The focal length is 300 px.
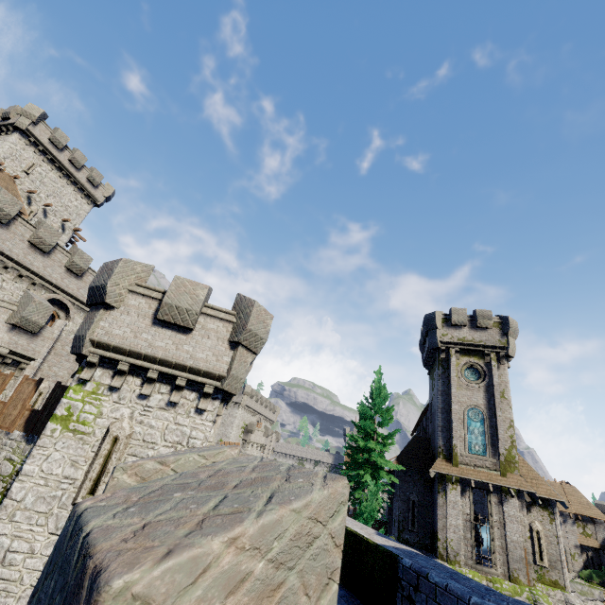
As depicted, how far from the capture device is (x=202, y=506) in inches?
68.1

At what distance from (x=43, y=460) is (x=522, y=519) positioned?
95.2 ft

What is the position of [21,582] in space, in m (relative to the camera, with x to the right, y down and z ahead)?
(-7.47, 7.45, 8.04)

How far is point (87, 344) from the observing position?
33.8ft

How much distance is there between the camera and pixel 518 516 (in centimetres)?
2181

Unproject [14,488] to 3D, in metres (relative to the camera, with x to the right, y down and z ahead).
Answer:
(-8.32, 5.37, 8.74)

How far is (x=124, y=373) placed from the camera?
10.6m

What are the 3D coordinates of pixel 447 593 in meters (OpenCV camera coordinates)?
(2.01, 4.03, 4.19)

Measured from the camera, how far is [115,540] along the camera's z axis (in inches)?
56.3

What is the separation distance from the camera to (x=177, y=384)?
10.8 metres

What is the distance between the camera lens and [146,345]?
1084 cm

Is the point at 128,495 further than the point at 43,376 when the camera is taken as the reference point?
No

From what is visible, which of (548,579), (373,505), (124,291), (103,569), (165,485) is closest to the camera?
(103,569)

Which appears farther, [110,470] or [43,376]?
[43,376]

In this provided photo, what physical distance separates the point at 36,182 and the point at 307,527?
1761 inches

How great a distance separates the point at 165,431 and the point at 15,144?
37960 mm

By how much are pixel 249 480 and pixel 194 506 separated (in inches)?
17.2

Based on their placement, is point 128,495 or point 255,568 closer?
point 255,568

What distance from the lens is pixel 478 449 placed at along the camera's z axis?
24.6m

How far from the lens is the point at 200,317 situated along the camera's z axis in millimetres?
11812

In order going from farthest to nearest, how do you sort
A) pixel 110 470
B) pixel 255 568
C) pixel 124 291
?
pixel 124 291 → pixel 110 470 → pixel 255 568

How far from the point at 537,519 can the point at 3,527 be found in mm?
32812

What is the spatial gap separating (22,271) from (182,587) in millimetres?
28389
